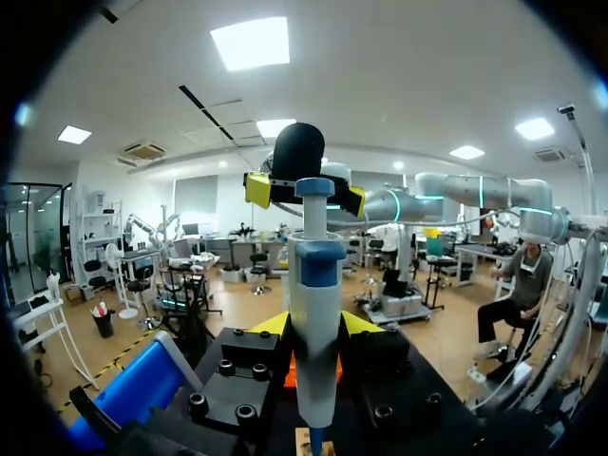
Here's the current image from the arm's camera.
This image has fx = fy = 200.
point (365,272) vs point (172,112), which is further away Point (365,272)
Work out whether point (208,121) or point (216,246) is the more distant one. Point (216,246)
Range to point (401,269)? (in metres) 2.43 metres
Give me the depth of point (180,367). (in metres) 0.19 metres
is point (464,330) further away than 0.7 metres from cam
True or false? True
